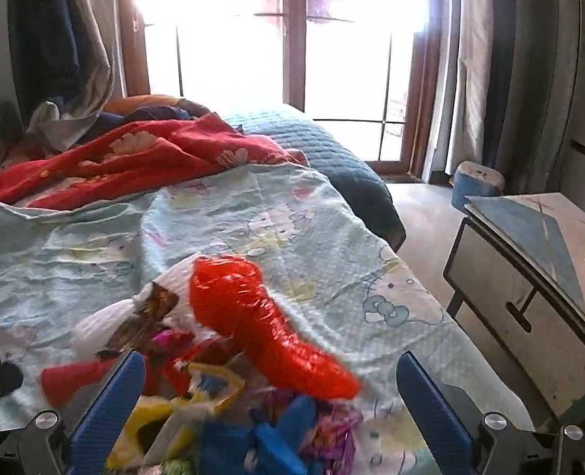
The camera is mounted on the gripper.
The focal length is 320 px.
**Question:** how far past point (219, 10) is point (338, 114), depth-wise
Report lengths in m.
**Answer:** 0.50 m.

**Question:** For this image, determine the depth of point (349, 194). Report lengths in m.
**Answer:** 0.78 m.

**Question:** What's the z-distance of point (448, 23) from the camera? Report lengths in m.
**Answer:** 1.39 m.

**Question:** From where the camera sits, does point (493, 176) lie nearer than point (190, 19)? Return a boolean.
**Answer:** False

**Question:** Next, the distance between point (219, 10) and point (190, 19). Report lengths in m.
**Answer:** 0.15 m.

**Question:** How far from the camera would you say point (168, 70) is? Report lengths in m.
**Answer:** 1.39 m.

